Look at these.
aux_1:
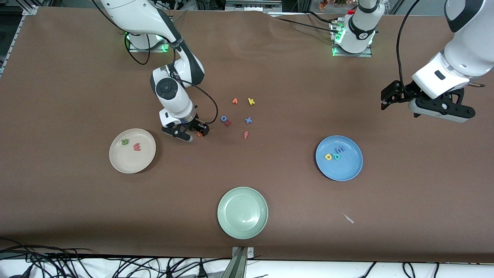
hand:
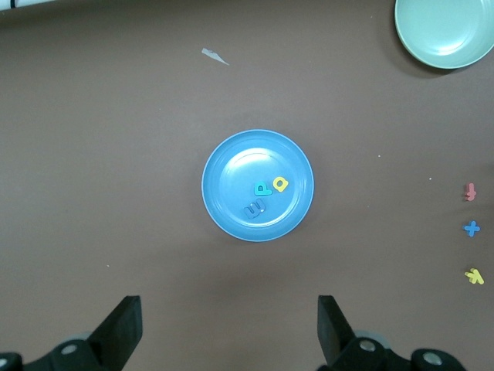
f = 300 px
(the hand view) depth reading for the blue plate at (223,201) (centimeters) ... 54.0
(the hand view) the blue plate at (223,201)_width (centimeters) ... 19.7
